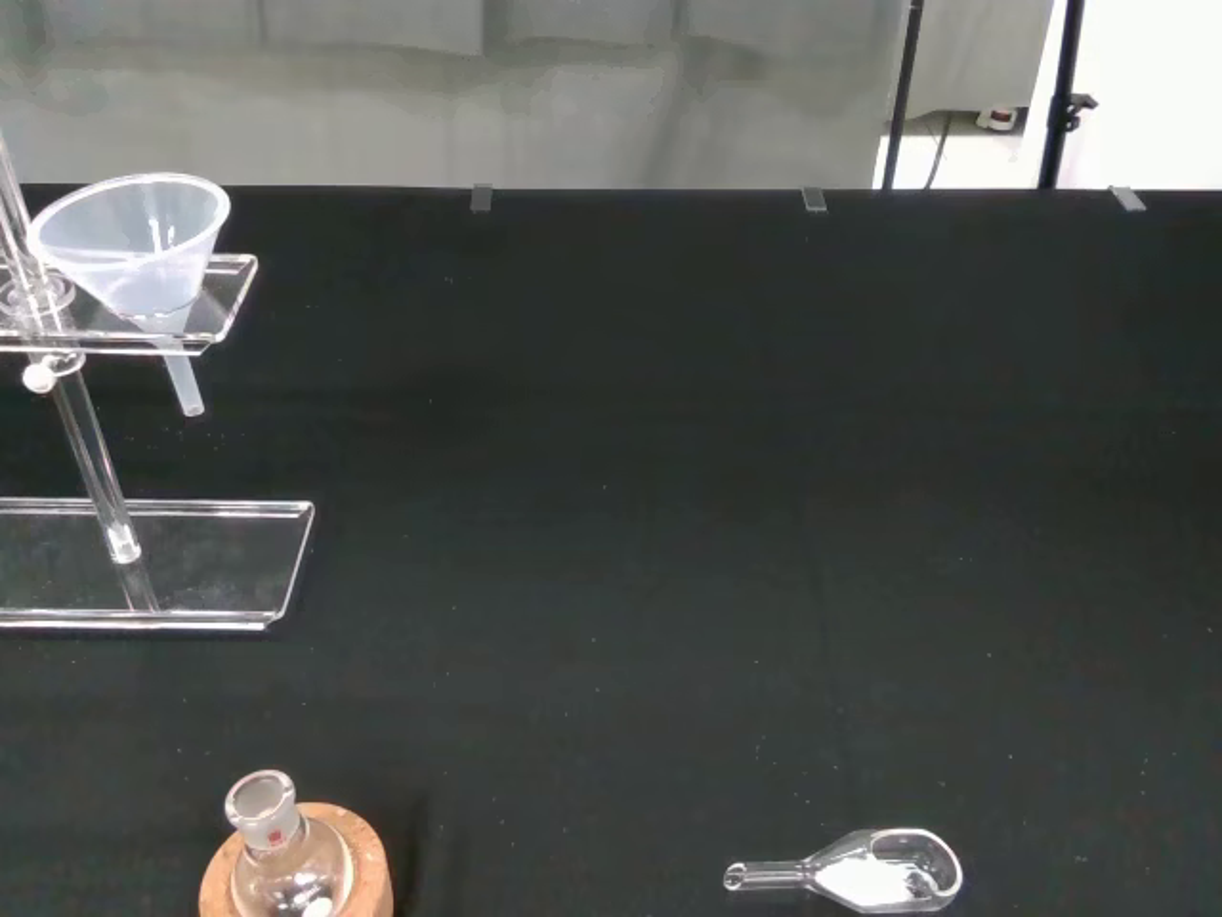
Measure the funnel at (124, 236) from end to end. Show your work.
Physical size: about 8.5 cm
Endpoints: (49, 208), (207, 267)
Size in the image = sqrt((207 - 49)^2 + (267 - 208)^2) = 169 px
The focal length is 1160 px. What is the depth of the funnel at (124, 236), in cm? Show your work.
Depth = focal length * physical size / size in the image = 1160 * 8.5 / 169 = 58.3 cm
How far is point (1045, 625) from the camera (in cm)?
67.1
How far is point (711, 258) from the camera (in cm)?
97.4
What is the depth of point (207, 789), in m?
0.57
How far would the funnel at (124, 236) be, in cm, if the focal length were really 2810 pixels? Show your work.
Depth = focal length * physical size / size in the image = 2810 * 8.5 / 169 = 141.3 cm
